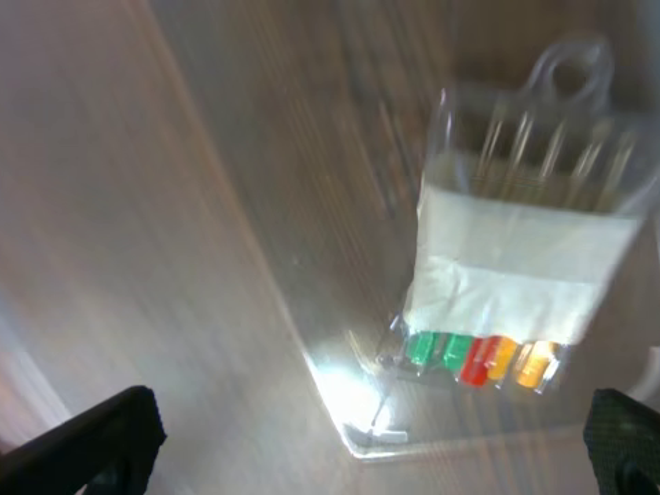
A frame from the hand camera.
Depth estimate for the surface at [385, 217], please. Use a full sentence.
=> The range from the camera to the surface at [385, 217] is 181 mm.
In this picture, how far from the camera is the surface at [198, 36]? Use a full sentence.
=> The surface at [198, 36] sits 173 mm from the camera.
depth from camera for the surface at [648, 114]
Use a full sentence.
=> The surface at [648, 114] is at a depth of 143 mm.
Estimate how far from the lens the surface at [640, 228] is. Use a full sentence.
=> From the viewpoint of this photo, the surface at [640, 228] is 157 mm away.
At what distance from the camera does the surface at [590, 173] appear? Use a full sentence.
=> From the lens, the surface at [590, 173] is about 155 mm away.
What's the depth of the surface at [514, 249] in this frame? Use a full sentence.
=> Measured from the camera, the surface at [514, 249] is 133 mm away.
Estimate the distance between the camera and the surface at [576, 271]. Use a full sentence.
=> The range from the camera to the surface at [576, 271] is 131 mm.
